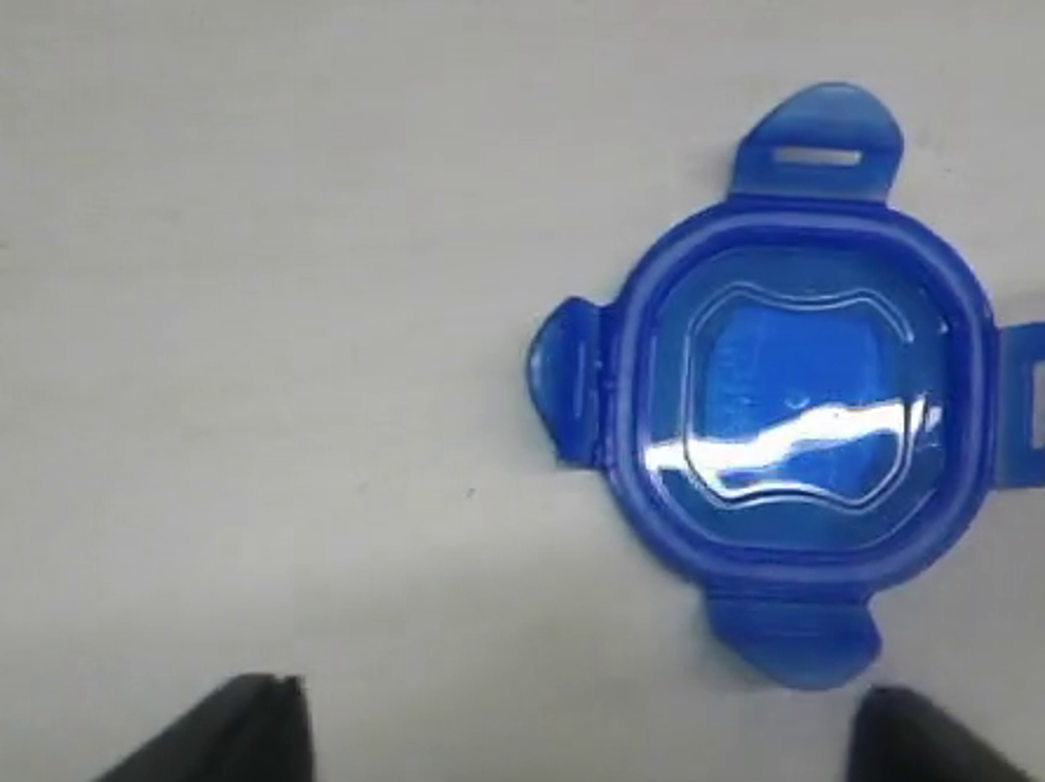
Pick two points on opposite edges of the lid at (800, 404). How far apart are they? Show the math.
Real size: about 8.8 cm
Edges: (647, 546), (960, 258)
Size in pixels = sqrt((960 - 647)^2 + (546 - 258)^2) = 425 px
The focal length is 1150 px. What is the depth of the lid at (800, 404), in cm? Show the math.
Distance = focal length * real size / size in pixels = 1150 * 8.8 / 425 = 23.8 cm
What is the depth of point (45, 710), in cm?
23.0
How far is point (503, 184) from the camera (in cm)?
24.1
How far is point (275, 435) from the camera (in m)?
0.235
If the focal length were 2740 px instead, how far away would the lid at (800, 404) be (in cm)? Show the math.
Distance = focal length * real size / size in pixels = 2740 * 8.8 / 425 = 56.7 cm
